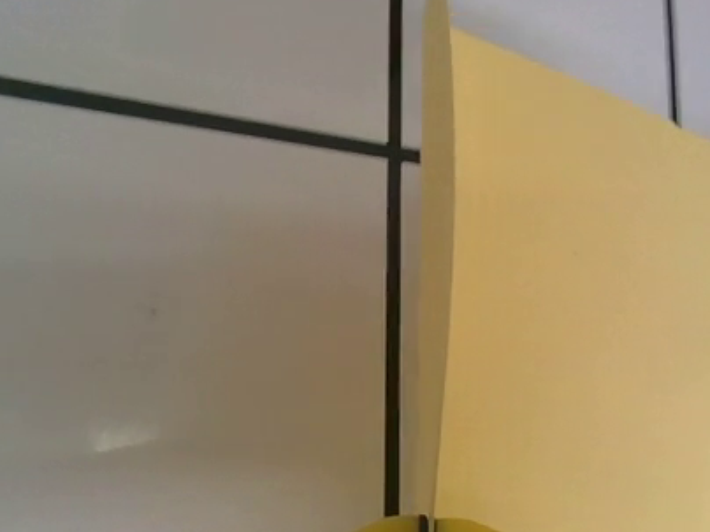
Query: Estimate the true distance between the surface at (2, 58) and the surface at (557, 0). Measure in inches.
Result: roughly 5.7 in
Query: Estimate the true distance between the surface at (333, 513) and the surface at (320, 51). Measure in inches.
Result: roughly 4.2 in
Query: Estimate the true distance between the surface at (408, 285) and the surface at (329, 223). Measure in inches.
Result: roughly 1.0 in
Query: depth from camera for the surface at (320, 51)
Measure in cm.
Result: roughly 17.0 cm
